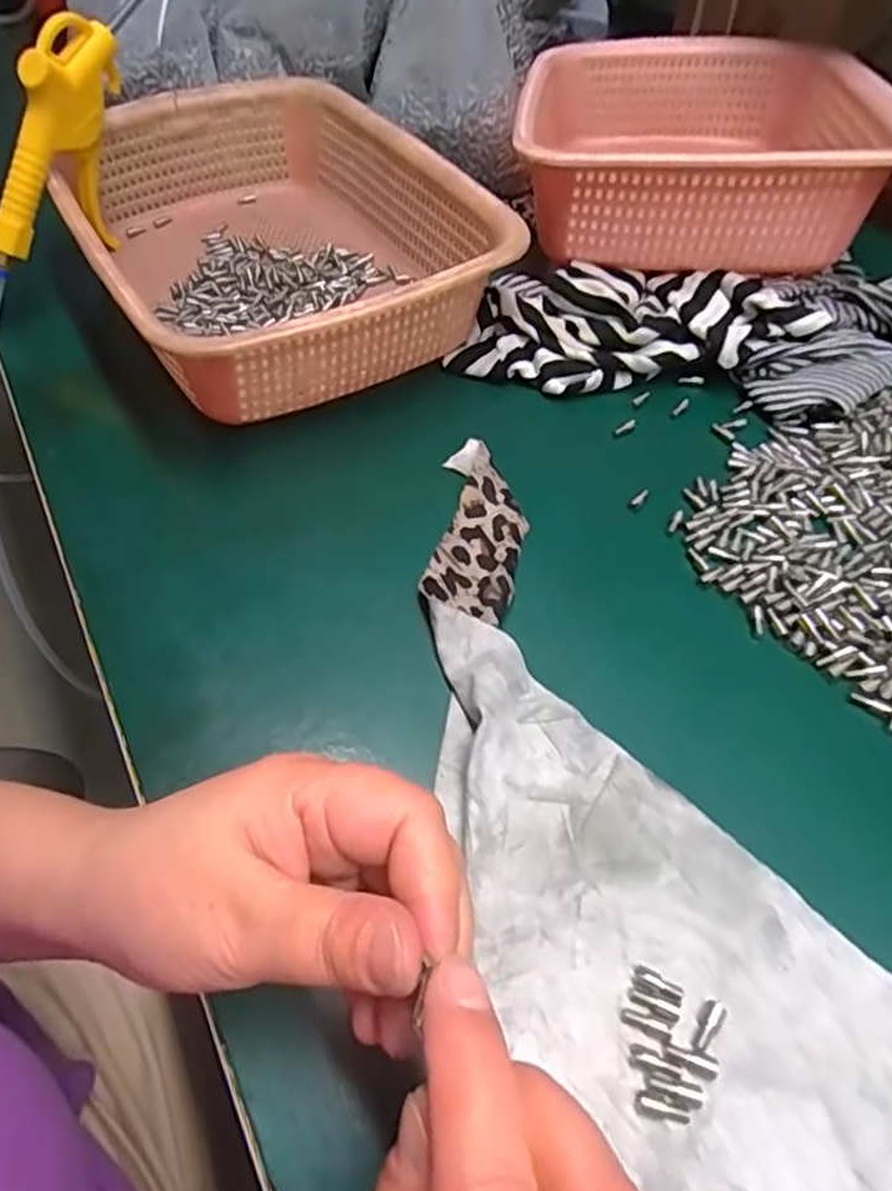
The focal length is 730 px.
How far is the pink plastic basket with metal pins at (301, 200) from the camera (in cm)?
45.8
